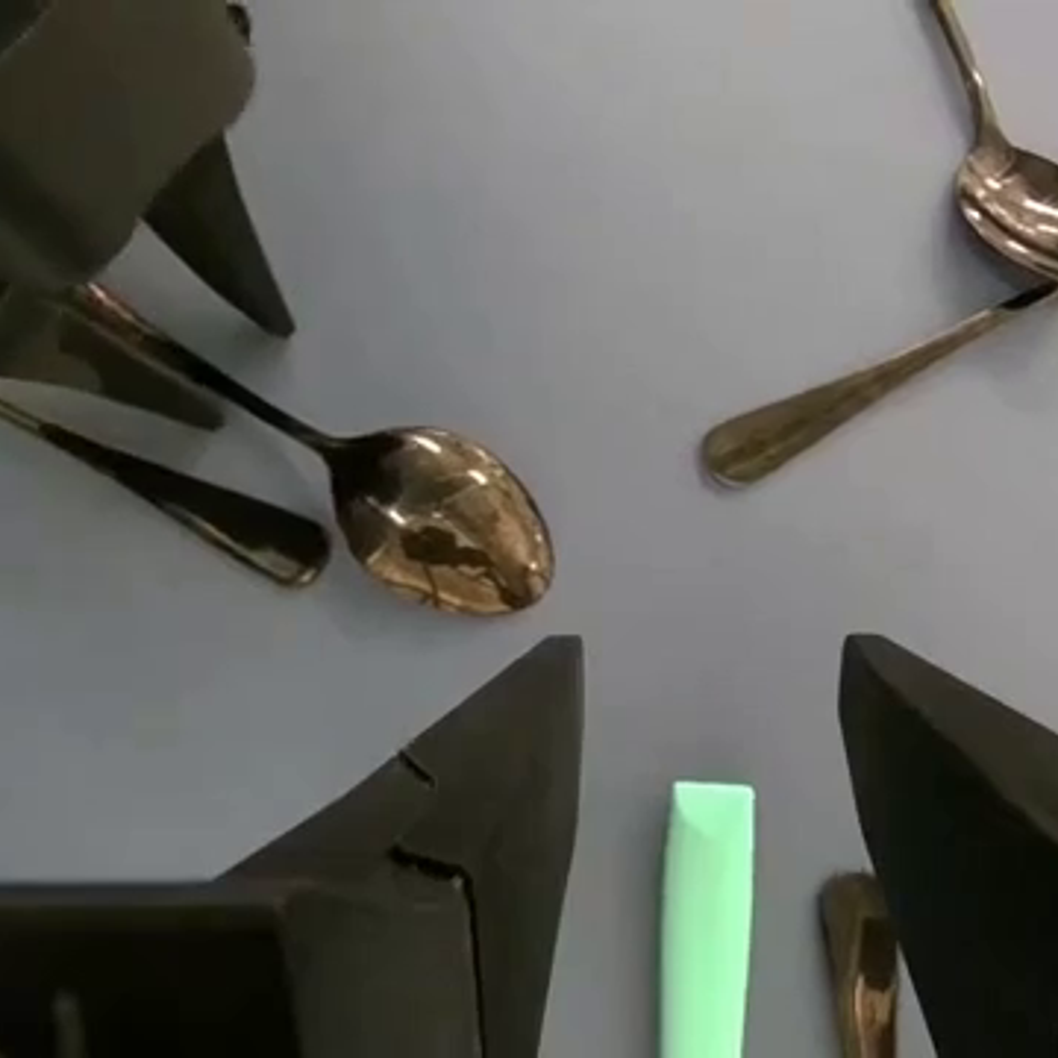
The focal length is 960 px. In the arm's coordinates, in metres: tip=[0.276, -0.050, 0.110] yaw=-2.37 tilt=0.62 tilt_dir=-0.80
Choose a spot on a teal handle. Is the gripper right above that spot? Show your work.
Teal handle: at (709, 886)
Where the gripper would land: (693, 742)
Offset right in the picture ≈ 0.003 m
Offset up in the picture ≈ -0.031 m
Picture right, in the arm's axes = (cos(yaw), sin(yaw)) = (cos(-2.37), sin(-2.37)) = (-0.717, -0.697)
Picture up, in the arm's axes = (-sin(yaw), cos(yaw)) = (0.697, -0.717)
Move = offset right × picture right + offset up × picture up = 0.003 × (-0.717, -0.697) + (-0.031) × (0.697, -0.717) = (-0.024, 0.020) m
Goal = tip + move = (0.276, -0.050) + (-0.024, 0.020) = (0.252, -0.030) m
Distance to move = √((-0.024)² + 0.020²) = 0.031 m
Lined up (within 0.02 m)? 0.031 ≥ 0.02, so no
